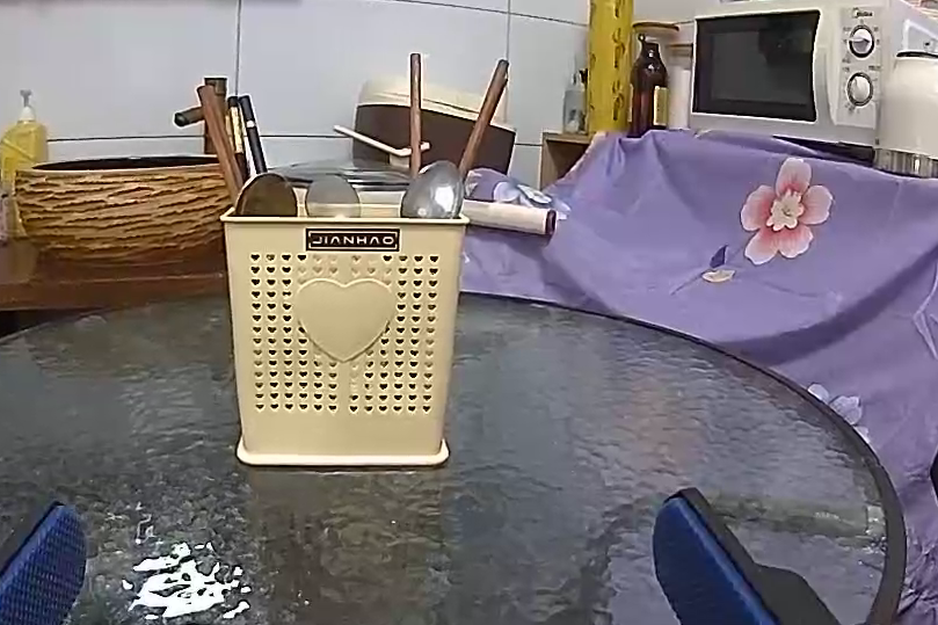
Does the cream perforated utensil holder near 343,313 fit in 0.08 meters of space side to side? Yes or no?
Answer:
No
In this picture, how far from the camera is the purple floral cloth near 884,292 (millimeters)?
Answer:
The purple floral cloth near 884,292 appears at a camera distance of 700 millimeters.
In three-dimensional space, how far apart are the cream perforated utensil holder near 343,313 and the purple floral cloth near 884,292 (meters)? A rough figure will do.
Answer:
The cream perforated utensil holder near 343,313 and the purple floral cloth near 884,292 sit about 0.70 meters from each other.
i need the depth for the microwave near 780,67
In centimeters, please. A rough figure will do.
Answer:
From the lens, the microwave near 780,67 is about 101 centimeters away.
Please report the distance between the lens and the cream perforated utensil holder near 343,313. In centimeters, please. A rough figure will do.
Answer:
The camera sees the cream perforated utensil holder near 343,313 at a depth of 42 centimeters.
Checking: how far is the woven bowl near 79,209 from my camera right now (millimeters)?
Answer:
The range from the camera to the woven bowl near 79,209 is 941 millimeters.
